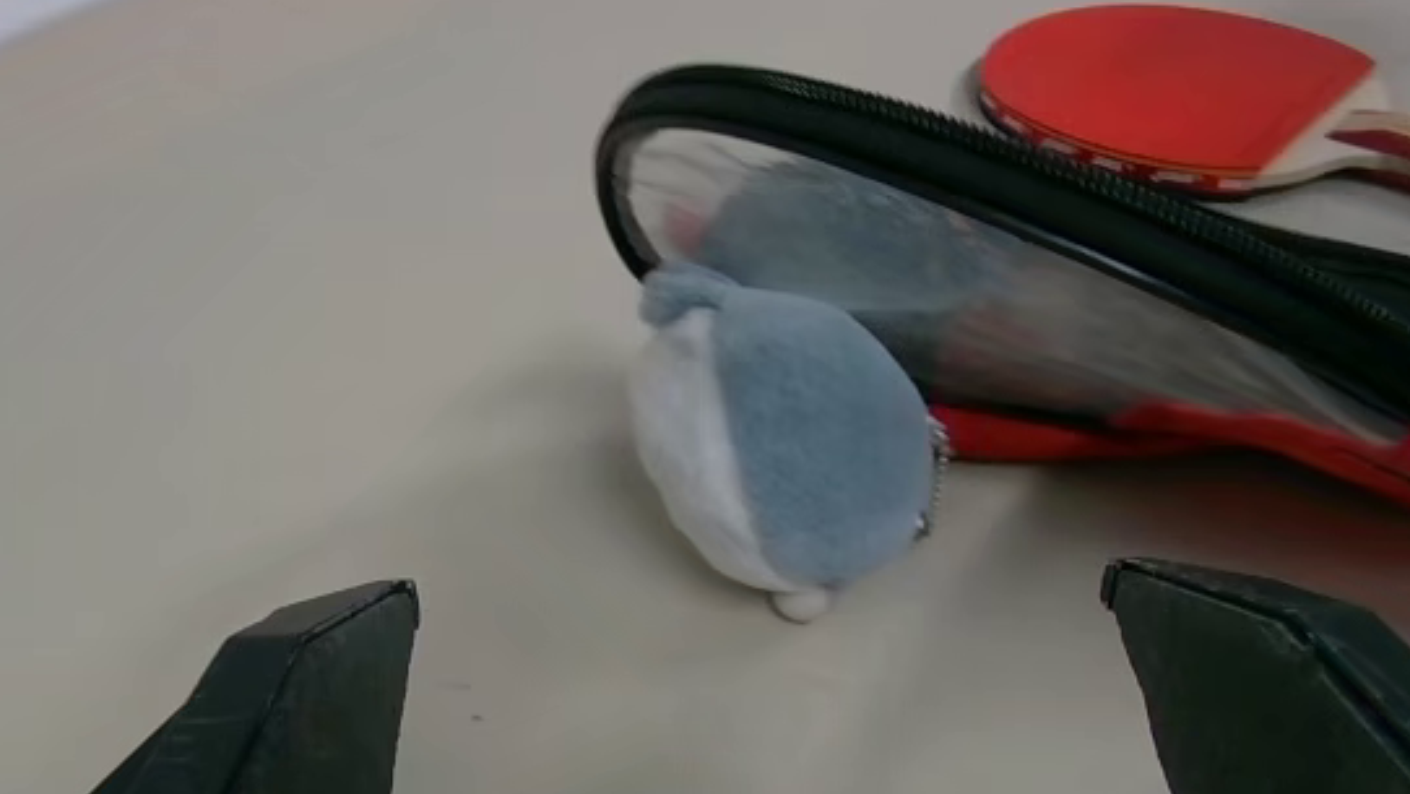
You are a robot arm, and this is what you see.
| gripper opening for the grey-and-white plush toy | 79 mm |
